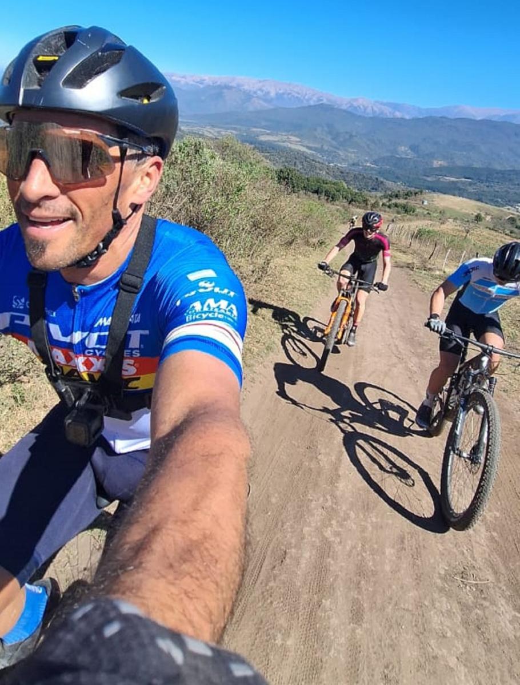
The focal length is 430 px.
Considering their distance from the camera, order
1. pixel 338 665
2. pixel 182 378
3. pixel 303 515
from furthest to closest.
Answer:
pixel 303 515 > pixel 338 665 > pixel 182 378

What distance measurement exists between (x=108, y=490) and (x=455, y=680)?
2.22m

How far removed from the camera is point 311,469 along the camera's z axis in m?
3.98

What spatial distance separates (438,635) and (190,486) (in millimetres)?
2590

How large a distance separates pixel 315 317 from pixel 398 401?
3001 millimetres

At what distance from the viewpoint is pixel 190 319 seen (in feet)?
4.82

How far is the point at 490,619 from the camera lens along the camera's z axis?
282 centimetres

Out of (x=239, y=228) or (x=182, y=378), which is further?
(x=239, y=228)

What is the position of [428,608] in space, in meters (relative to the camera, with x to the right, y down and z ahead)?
(1.10, 1.74, 2.81)

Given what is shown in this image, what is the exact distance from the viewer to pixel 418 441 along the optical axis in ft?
15.6

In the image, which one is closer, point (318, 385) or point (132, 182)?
point (132, 182)

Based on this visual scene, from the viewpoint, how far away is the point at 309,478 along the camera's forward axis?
152 inches

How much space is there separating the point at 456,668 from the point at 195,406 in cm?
250

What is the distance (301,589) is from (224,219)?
271 inches

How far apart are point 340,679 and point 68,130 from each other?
2.95 meters

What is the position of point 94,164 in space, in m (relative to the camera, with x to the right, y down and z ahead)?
(-0.60, -0.64, 1.54)

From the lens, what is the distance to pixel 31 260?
1.53 metres

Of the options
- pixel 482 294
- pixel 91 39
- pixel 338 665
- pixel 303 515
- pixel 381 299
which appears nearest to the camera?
pixel 91 39

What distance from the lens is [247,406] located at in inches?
188

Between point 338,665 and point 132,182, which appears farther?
point 338,665

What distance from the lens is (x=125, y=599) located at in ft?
2.19

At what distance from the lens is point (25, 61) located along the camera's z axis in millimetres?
1651

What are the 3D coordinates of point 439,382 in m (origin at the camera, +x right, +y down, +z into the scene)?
(1.98, 0.44, 4.75)
